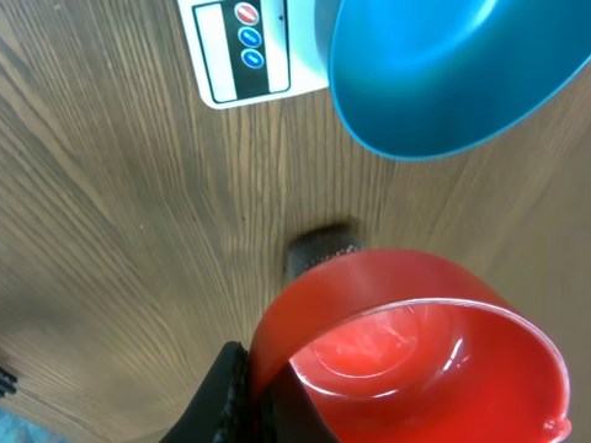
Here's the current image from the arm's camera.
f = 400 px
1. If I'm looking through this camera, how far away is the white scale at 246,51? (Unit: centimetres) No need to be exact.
25 cm
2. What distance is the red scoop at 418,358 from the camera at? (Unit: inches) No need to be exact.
4 in
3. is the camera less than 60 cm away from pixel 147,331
yes
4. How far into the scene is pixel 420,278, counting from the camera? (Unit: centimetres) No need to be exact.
8 cm
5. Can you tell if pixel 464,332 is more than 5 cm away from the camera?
yes
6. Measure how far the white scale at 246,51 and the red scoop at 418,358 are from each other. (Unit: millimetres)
215 mm
